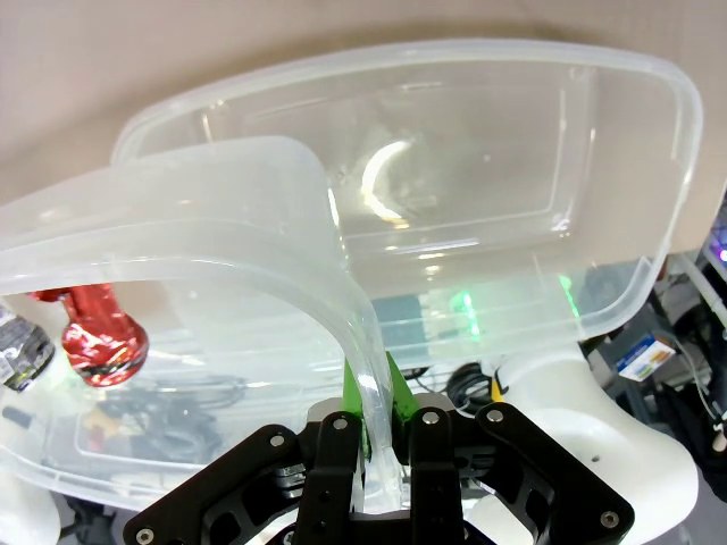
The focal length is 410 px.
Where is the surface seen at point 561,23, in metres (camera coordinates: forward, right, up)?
(0.217, 0.133, 0.173)

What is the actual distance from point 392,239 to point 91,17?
28.9 centimetres

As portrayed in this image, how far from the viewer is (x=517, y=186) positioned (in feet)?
1.005

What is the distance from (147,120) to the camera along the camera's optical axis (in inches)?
9.79

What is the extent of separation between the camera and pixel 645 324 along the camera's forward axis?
4.084 feet

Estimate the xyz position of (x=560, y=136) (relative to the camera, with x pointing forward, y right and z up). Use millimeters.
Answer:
(277, 149, 109)

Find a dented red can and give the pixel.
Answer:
(103, 334)

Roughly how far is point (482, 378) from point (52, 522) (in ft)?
2.461

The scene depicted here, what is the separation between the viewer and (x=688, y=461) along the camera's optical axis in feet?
0.912

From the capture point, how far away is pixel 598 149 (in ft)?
0.927

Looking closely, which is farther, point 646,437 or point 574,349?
point 574,349

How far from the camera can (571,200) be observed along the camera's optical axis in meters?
0.316

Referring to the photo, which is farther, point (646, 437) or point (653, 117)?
point (646, 437)

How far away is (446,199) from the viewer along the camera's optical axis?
31.2 cm

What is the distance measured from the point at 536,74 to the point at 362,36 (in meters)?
0.121

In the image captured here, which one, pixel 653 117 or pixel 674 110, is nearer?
pixel 674 110

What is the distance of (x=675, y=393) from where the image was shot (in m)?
1.825

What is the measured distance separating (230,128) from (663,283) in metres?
2.010
